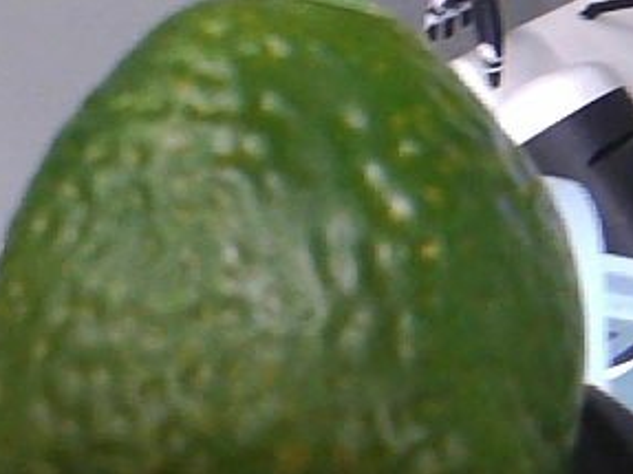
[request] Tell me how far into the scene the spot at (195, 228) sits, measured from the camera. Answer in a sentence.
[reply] The camera depth at the spot at (195, 228) is 87 millimetres.
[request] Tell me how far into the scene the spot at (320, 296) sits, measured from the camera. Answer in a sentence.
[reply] The camera depth at the spot at (320, 296) is 84 millimetres.
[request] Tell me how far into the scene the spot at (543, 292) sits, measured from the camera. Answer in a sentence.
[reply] The camera depth at the spot at (543, 292) is 98 millimetres.
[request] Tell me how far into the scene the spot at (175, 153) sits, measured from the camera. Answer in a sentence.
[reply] The camera depth at the spot at (175, 153) is 91 millimetres.
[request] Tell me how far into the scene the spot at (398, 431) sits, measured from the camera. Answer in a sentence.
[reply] The camera depth at the spot at (398, 431) is 85 millimetres.
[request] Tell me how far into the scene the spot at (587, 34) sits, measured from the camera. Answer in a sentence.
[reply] The camera depth at the spot at (587, 34) is 1181 millimetres.
